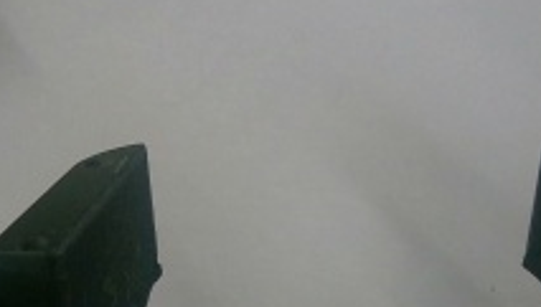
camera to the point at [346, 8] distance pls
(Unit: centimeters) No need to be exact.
about 21 cm
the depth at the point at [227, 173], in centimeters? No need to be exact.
about 19 cm
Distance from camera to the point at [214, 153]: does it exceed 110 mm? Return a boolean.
true
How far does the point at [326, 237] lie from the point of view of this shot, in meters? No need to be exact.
about 0.17 m
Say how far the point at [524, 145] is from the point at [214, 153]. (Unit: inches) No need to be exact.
about 4 in
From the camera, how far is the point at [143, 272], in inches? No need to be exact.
about 4 in
